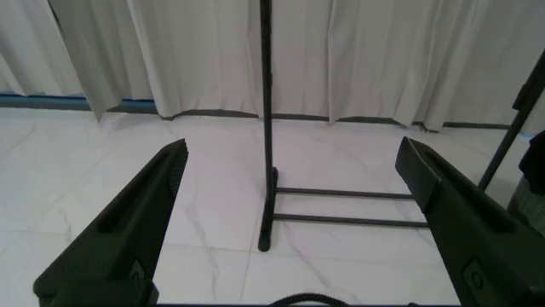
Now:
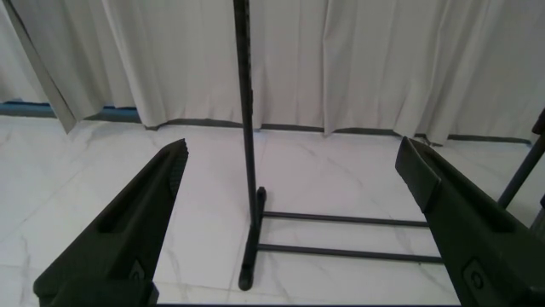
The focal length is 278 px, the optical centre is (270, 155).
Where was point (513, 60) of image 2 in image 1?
[501, 52]
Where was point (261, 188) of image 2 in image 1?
[274, 168]
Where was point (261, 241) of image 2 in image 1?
[275, 212]
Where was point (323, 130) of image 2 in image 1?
[327, 119]
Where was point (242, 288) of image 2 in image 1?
[261, 250]
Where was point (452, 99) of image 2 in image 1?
[446, 88]
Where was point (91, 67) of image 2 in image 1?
[112, 62]
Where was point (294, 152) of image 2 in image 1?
[301, 138]
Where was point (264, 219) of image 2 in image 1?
[277, 194]
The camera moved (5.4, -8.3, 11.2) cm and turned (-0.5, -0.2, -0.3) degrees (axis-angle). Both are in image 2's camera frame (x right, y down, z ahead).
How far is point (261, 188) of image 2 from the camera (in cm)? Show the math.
In image 1: (274, 168)
Lens distortion: small
Without the rotation = (274, 168) rotated by (0.5, 0.2, 0.3) degrees = (275, 166)
Shift in y = 166 - 188 = -22 px
Pixels from centre = 166 - 155 = 11 px
Depth = (focal length * move down - pixels from centre * move ahead) / shift = (278 * (-8.3) - 11 * 11.2) / (-22) = (-2307.4 - 123.2) / (-22) = -2430.6 / (-22) = 110.5 cm
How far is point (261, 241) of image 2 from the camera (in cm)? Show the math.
In image 1: (275, 212)
Lens distortion: small
Without the rotation = (275, 212) rotated by (0.5, 0.2, 0.3) degrees = (276, 210)
Shift in y = 210 - 241 = -31 px
Pixels from centre = 210 - 155 = 55 px
Depth = (focal length * move down - pixels from centre * move ahead) / shift = (278 * (-8.3) - 55 * 11.2) / (-31) = (-2307.4 - 616) / (-31) = -2923.4 / (-31) = 94.3 cm
